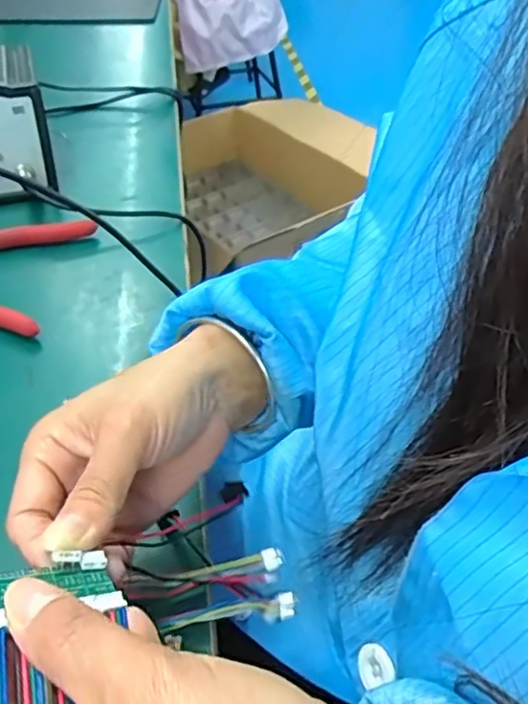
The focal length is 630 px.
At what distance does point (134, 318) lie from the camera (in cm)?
46.9

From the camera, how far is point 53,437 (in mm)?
267

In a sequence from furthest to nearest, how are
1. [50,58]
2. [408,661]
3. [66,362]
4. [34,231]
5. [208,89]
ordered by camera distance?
[208,89] > [50,58] > [34,231] > [66,362] > [408,661]

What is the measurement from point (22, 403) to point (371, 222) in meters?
0.260

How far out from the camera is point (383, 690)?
8.15 inches

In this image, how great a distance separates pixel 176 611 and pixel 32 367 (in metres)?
0.216

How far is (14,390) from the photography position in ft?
1.372

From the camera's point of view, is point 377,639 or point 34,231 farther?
point 34,231

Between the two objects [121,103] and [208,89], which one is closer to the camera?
[121,103]

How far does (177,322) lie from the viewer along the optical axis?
0.328 metres

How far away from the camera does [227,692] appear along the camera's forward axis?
6.36 inches

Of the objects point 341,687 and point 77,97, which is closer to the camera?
point 341,687

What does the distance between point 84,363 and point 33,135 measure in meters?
0.264

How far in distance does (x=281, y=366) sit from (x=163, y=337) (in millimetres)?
77

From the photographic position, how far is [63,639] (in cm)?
17.3

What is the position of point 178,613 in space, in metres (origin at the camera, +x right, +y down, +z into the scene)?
(-0.039, 0.118, 0.288)

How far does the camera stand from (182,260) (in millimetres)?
556

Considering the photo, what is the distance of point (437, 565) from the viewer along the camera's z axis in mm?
204

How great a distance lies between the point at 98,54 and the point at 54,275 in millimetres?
601

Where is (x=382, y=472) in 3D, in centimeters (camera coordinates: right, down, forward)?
(4.9, 5.0, 26.7)

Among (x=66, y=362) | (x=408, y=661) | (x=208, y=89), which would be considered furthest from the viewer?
(x=208, y=89)

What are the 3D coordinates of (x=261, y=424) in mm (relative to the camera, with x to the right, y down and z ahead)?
(-2, 37, 330)

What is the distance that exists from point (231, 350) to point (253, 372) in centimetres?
1.8
